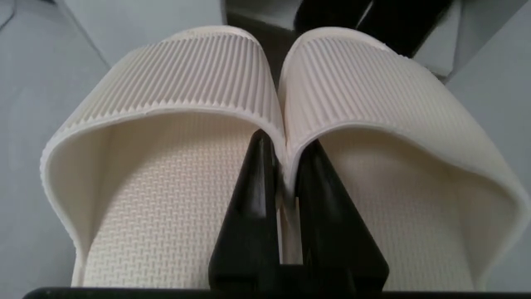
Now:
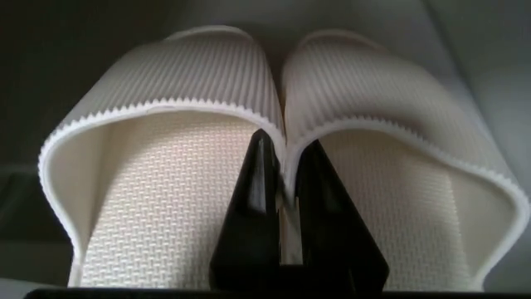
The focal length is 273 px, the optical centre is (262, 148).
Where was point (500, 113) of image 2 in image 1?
out of view
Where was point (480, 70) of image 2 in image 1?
out of view
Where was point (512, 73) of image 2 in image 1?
out of view
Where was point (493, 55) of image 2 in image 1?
out of view
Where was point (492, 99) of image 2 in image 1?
out of view
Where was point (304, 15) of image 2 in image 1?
out of view
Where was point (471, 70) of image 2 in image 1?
out of view
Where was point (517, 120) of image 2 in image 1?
out of view
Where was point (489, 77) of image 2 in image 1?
out of view
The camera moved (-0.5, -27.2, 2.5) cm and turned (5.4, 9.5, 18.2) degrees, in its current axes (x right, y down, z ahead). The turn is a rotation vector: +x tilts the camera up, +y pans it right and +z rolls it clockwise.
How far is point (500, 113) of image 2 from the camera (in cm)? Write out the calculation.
In image 1: out of view, so can't triangulate
Depth by eye ≈ 16.2 cm
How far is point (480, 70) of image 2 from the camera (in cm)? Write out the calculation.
In image 1: out of view, so can't triangulate
Depth by eye ≈ 18.0 cm
